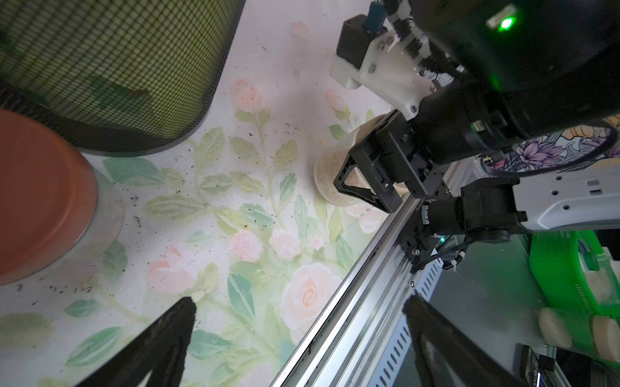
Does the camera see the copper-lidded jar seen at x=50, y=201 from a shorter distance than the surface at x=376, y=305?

Yes.

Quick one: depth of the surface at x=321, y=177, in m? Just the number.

0.305

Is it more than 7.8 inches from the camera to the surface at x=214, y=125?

Yes.

